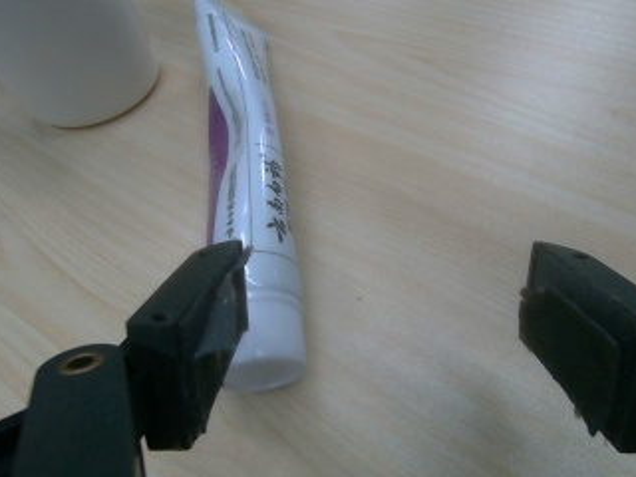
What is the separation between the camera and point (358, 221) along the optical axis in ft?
0.54

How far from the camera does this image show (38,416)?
0.06m

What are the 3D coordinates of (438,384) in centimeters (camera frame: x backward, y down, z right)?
(-12.6, 4.4, 3.6)

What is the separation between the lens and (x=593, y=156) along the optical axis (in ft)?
0.55

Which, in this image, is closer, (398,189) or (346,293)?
(346,293)

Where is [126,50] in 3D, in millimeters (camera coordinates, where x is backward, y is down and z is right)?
(-206, -88, -89)

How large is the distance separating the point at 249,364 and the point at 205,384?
0.04 meters

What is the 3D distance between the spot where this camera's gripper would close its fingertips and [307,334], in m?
0.04

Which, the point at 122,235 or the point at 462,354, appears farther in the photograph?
the point at 122,235

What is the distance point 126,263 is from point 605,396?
6.24 inches

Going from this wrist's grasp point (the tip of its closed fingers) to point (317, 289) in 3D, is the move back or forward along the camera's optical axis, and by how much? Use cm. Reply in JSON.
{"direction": "forward", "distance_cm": 4.0}

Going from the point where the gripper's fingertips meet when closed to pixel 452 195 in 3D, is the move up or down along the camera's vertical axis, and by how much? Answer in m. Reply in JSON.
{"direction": "up", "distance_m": 0.023}

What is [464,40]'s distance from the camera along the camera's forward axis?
0.22 metres

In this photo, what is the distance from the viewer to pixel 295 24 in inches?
9.97

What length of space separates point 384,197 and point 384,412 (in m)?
0.08

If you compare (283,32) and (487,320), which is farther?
(283,32)

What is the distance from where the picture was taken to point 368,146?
187mm

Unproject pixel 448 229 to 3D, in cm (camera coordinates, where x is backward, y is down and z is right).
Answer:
(-15.7, -0.3, 4.8)

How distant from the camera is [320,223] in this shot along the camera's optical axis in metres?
0.17

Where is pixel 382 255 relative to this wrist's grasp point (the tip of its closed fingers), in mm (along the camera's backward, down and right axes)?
(-43, 0, 7)

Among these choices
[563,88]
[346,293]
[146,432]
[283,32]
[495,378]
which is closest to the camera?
[146,432]

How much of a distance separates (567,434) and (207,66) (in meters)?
0.18

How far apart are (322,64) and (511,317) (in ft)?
0.53

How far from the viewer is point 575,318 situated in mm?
73

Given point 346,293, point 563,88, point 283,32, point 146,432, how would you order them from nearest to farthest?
point 146,432, point 346,293, point 563,88, point 283,32

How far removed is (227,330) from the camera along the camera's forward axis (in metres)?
0.08

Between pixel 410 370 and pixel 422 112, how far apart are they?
0.12m
